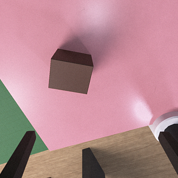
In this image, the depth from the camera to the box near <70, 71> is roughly 22 cm.
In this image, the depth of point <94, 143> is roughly 170 cm.
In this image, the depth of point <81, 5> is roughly 24 cm.
